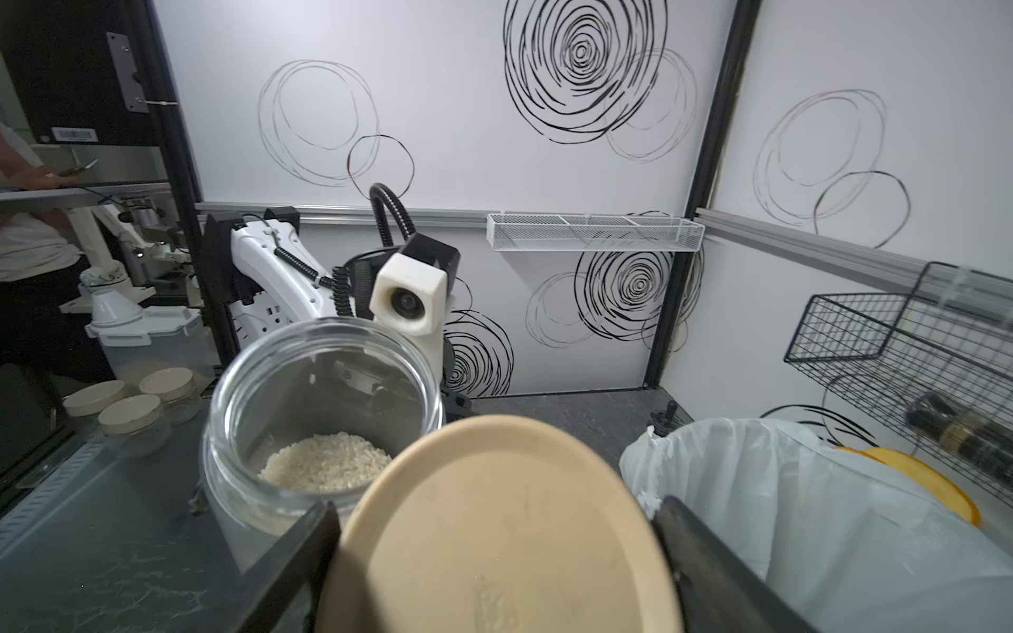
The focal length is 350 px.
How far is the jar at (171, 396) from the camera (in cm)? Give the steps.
Actual size: about 10.6 cm
Opposite edges: (162, 369), (181, 422)
Apparent size = sqrt((181 - 162)^2 + (422 - 369)^2) = 56 px
Distance = focal length * actual size / apparent size = 350 * 10.6 / 56 = 66.2 cm
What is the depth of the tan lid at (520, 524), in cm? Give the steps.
Actual size: about 7.3 cm
Opposite edges: (347, 524), (649, 524)
Apparent size = 649 - 347 = 302 px
Distance = focal length * actual size / apparent size = 350 * 7.3 / 302 = 8.5 cm
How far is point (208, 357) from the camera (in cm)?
78.0
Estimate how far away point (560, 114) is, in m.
0.69
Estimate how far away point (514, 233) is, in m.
0.72
